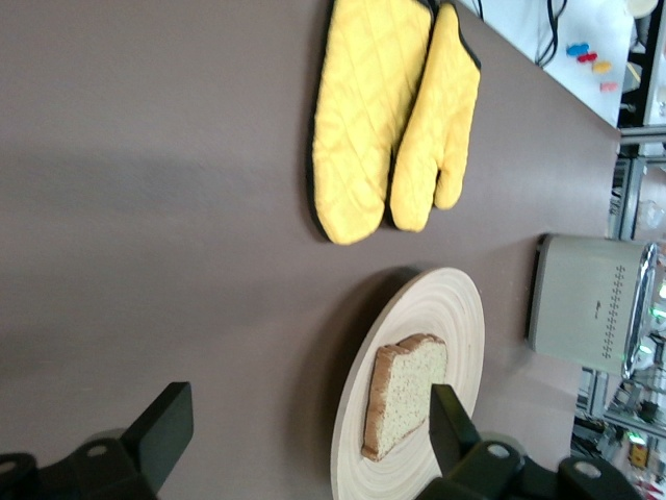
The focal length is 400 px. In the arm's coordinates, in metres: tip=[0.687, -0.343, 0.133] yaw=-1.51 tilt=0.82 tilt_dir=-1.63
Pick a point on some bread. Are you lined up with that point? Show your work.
Bread: pixel (410, 365)
Where the gripper would land if it went straight down: (162, 328)
Gap right in the picture ≈ 0.235 m
Gap up in the picture ≈ -0.098 m
Picture right, in the arm's axes = (cos(yaw), sin(yaw)) = (cos(-1.51), sin(-1.51)) = (0.061, -0.998)
Picture up, in the arm's axes = (-sin(yaw), cos(yaw)) = (0.998, 0.061)
Move = gap right × picture right + gap up × picture up = 0.235 × (0.061, -0.998) + (-0.098) × (0.998, 0.061) = (-0.083, -0.241) m
New position = tip + move = (0.687, -0.343) + (-0.083, -0.241) = (0.604, -0.584) m
Length of the move = √((-0.083)² + (-0.241)²) = 0.255 m
Lined up (within 0.02 m)? 0.255 ≥ 0.02, so no
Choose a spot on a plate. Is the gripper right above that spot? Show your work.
Plate: pixel (438, 302)
Where the gripper would land if it went straight down: (162, 328)
Gap right in the picture ≈ 0.306 m
Gap up in the picture ≈ -0.050 m, ignoring height (the point only appears above the landing spot because of the viewpoint)
Picture right, in the arm's axes = (cos(yaw), sin(yaw)) = (cos(-1.51), sin(-1.51)) = (0.061, -0.998)
Picture up, in the arm's axes = (-sin(yaw), cos(yaw)) = (0.998, 0.061)
Move = gap right × picture right + gap up × picture up = 0.306 × (0.061, -0.998) + (-0.050) × (0.998, 0.061) = (-0.031, -0.308) m
New position = tip + move = (0.687, -0.343) + (-0.031, -0.308) = (0.656, -0.651) m
Length of the move = √((-0.031)² + (-0.308)²) = 0.310 m
Lined up (within 0.02 m)? 0.310 ≥ 0.02, so no
